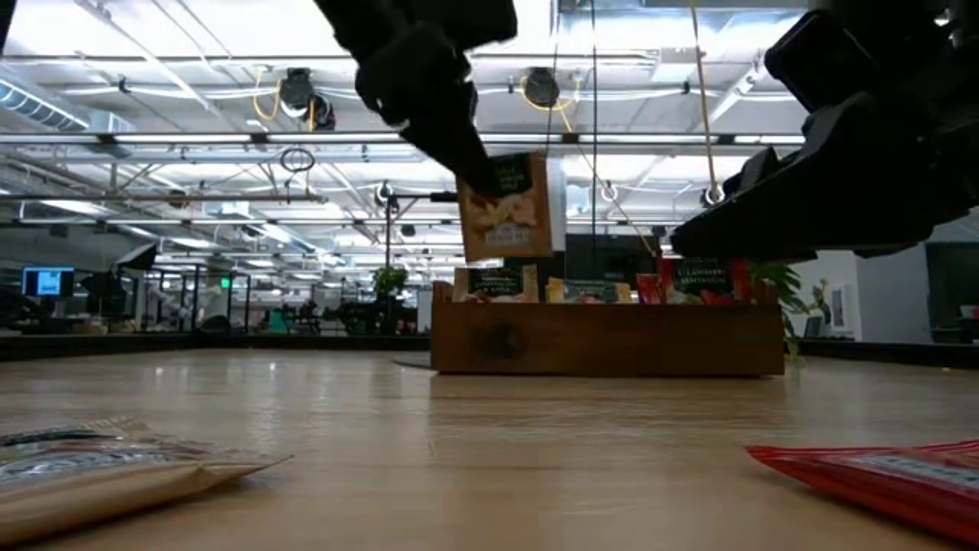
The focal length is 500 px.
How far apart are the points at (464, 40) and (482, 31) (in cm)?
1.6
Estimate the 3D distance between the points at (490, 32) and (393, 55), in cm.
12.1
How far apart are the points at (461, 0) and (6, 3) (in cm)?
37.5
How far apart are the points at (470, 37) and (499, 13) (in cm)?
4.0
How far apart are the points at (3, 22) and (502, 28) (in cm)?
39.7
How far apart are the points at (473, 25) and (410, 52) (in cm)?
9.2
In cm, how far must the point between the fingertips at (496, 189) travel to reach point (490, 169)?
1.6
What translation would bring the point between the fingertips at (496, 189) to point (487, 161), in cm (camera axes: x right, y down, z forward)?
-0.6, -1.7, -1.2
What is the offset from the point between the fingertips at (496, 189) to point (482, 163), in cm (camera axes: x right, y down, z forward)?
-1.0, -1.6, -1.2
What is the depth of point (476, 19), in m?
0.314
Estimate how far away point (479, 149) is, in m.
0.339
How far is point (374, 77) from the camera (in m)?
0.257
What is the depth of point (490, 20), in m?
0.325
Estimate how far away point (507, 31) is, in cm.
35.5
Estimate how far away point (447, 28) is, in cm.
25.4
